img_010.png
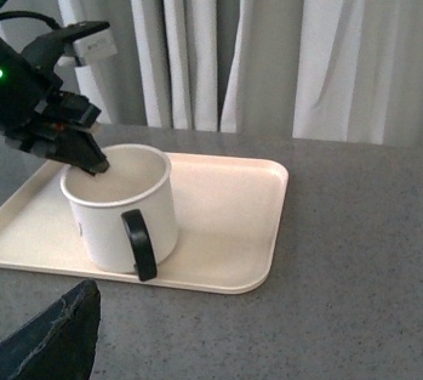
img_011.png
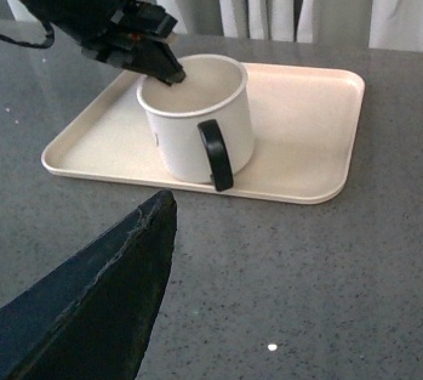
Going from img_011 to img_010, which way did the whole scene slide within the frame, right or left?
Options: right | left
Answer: left
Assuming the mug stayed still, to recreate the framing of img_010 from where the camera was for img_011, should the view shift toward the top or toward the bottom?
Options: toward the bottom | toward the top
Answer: toward the top
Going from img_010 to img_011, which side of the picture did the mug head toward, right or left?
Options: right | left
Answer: right
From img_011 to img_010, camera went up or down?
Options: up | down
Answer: up
